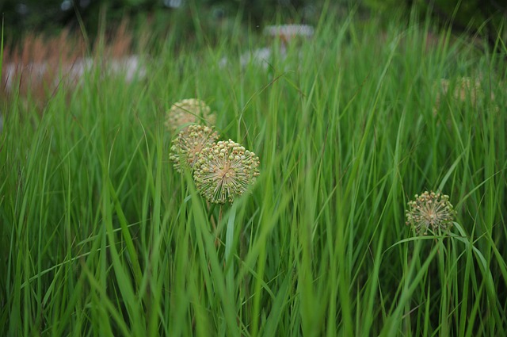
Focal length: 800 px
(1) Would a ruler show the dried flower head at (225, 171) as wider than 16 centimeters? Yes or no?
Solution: No.
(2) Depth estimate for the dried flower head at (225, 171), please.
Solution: Maybe 82.3 centimeters.
